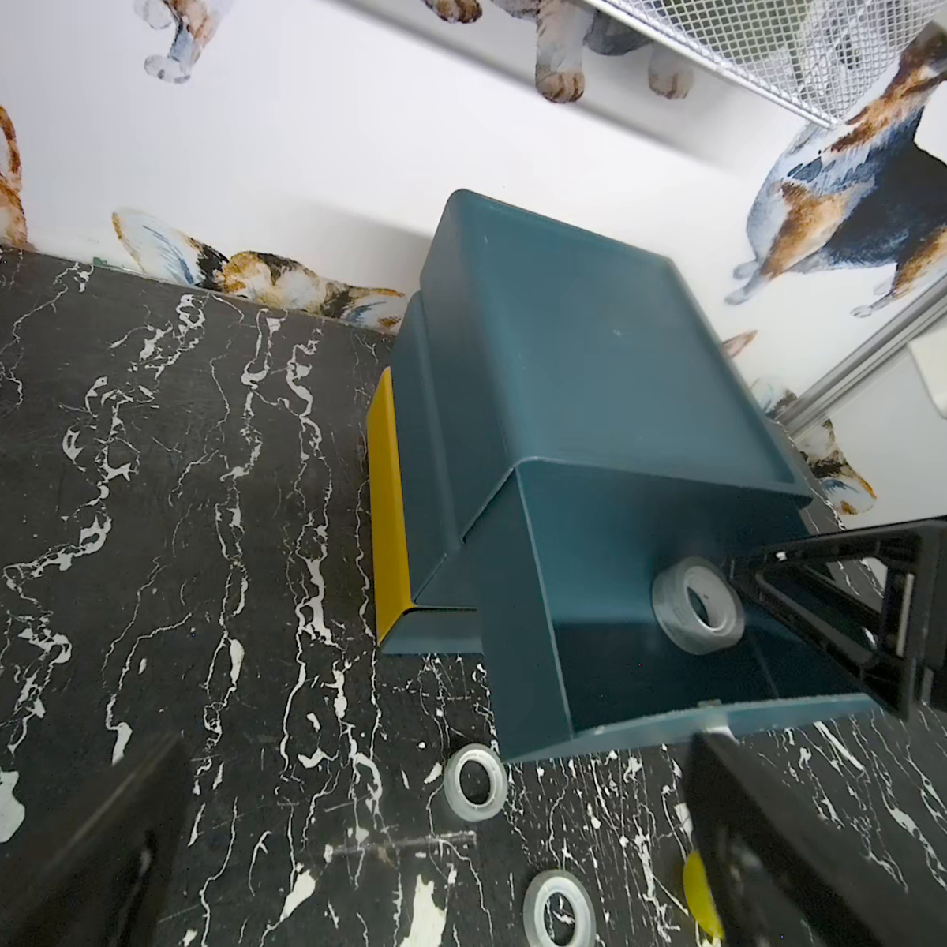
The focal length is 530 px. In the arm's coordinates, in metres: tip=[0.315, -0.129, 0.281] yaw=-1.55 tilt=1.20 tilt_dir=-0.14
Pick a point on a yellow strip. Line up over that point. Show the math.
Yellow strip: pixel (391, 560)
Going straight down, the gripper lands at: (256, 880)
Offset right in the image ≈ 0.048 m
Offset up in the image ≈ 0.165 m
Image right, in the arm's axes = (cos(yaw), sin(yaw)) = (cos(-1.55), sin(-1.55)) = (0.021, -1.000)
Image up, in the arm's axes = (-sin(yaw), cos(yaw)) = (1.000, 0.021)
Move = offset right × image right + offset up × image up = 0.048 × (0.021, -1.000) + 0.165 × (1.000, 0.021) = (0.166, -0.045) m
Target = tip + move = (0.315, -0.129) + (0.166, -0.045) = (0.481, -0.174) m
Length of the move = √(0.166² + (-0.045)²) = 0.172 m
Lined up before moving (within 0.02 m)? 0.172 ≥ 0.02, so no
